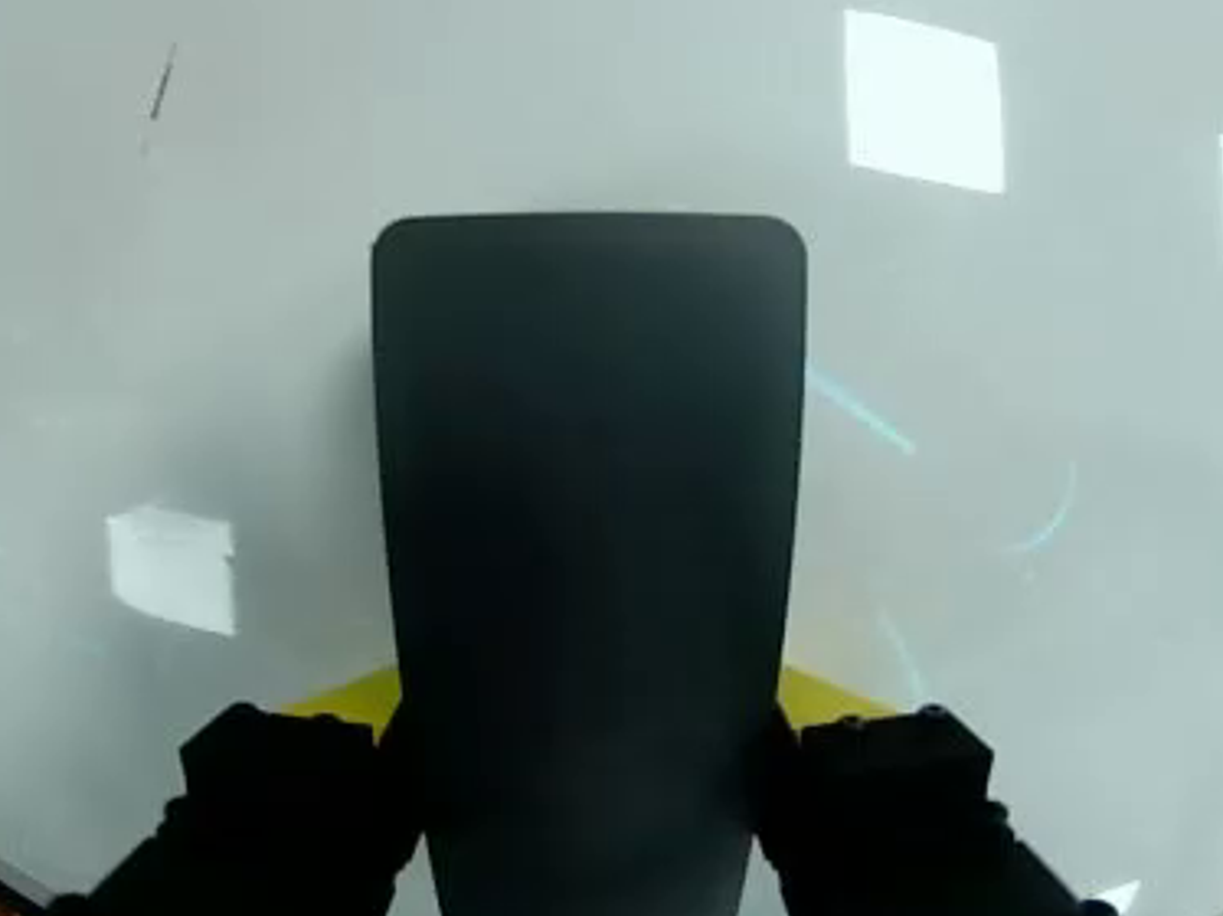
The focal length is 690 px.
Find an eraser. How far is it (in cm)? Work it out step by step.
Location: (586, 475)
Opposite edges: (390, 582), (789, 582)
Size in pixels = 789 - 390 = 399 px
Physical size ≈ 4.9 cm
Distance = focal length * physical size / size in pixels = 690 * 4.9 / 399 = 8.5 cm
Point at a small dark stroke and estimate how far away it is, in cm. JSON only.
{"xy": [165, 86], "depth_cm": 10.8}
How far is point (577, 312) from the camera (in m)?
0.075
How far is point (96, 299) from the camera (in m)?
0.113
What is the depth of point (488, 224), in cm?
7.3
